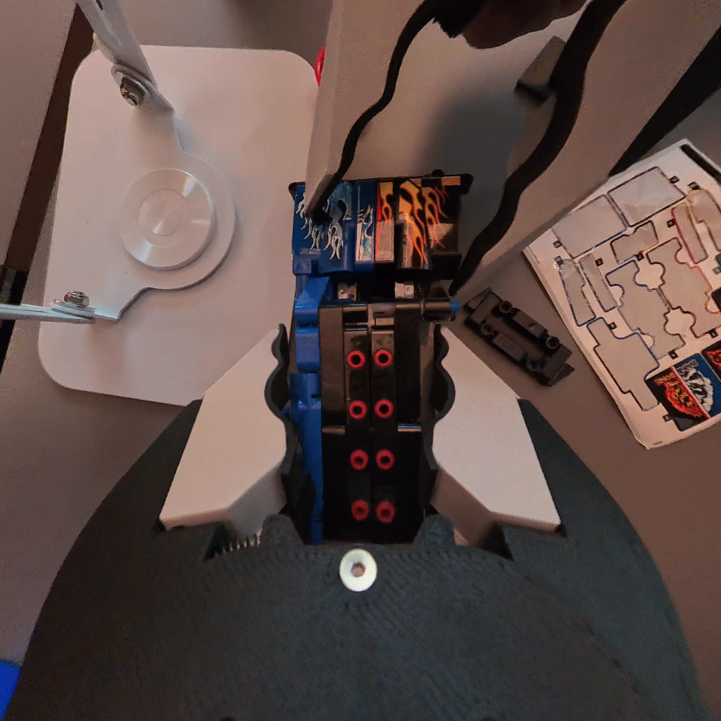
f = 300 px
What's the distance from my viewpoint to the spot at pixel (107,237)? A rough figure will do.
I'd estimate 20 centimetres.
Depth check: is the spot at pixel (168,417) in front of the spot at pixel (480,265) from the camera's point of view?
Nope
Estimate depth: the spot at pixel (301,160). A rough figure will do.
The spot at pixel (301,160) sits about 19 centimetres away.
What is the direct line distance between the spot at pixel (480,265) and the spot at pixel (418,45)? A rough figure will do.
About 17 centimetres.
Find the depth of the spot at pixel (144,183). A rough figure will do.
Its depth is about 19 centimetres.
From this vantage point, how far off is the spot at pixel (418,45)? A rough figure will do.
Its depth is about 18 centimetres.
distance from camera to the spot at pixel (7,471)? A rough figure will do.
Its depth is about 21 centimetres.
